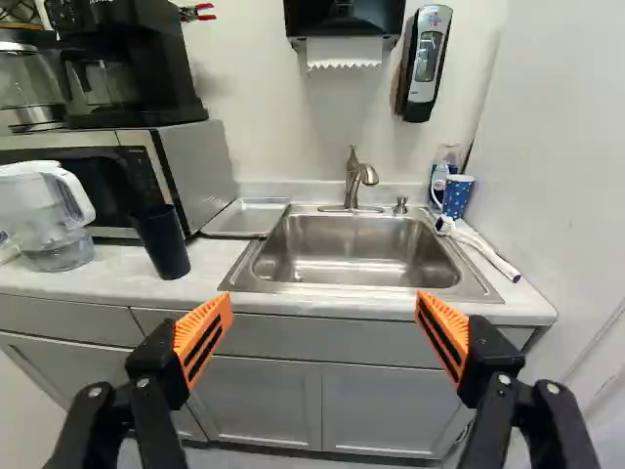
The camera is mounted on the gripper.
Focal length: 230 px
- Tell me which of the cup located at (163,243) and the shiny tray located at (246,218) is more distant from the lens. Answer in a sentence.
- Between the cup located at (163,243) and the shiny tray located at (246,218), the greater distance from the camera belongs to the shiny tray.
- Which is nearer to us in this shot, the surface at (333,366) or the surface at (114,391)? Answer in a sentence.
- Of the surface at (333,366) and the surface at (114,391), the lower depth value goes to the surface at (114,391).
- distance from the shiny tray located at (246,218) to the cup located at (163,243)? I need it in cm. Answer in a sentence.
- Going straight from the shiny tray located at (246,218) to the cup located at (163,243) covers 32.8 cm.
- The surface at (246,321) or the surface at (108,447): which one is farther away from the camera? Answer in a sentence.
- Of the surface at (246,321) and the surface at (108,447), the one with the larger depth is the surface at (246,321).
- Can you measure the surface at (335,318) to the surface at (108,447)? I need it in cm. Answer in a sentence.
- Measured in 3D, the distance from the surface at (335,318) to the surface at (108,447) is 40.8 cm.
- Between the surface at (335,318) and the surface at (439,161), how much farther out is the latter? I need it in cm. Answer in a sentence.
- In this image, the surface at (439,161) is behind the surface at (335,318) by roughly 33.3 cm.
